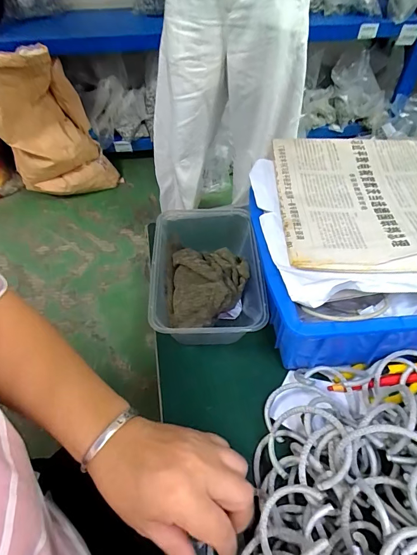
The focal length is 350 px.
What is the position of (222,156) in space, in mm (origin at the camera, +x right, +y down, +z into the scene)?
(65, -556, 1603)

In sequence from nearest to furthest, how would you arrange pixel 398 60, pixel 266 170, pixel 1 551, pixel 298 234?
pixel 1 551 → pixel 298 234 → pixel 266 170 → pixel 398 60

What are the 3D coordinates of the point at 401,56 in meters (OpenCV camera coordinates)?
(0.878, -1.007, 1.599)

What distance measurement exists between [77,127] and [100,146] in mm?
126

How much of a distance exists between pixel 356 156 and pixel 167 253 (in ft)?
0.79

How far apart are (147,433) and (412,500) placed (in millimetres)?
185

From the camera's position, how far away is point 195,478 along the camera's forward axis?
239 millimetres

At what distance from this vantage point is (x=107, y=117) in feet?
5.61

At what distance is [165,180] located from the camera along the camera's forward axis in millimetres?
1328

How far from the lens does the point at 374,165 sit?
0.39 meters

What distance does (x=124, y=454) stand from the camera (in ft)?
0.81

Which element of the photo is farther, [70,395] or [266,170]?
[266,170]

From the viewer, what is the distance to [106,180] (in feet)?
5.55

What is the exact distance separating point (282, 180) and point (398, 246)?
13.3 cm

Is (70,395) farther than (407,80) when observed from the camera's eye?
No

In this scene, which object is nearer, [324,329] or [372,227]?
[324,329]

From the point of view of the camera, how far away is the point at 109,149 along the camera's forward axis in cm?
174.9

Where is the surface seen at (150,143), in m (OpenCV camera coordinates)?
(-0.299, -0.692, 1.813)

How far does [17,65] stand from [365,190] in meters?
1.57

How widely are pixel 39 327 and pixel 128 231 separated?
125.0cm

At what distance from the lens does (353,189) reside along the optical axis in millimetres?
373

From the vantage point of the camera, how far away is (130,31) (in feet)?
4.85

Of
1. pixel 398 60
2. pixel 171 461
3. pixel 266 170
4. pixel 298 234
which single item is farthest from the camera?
pixel 398 60
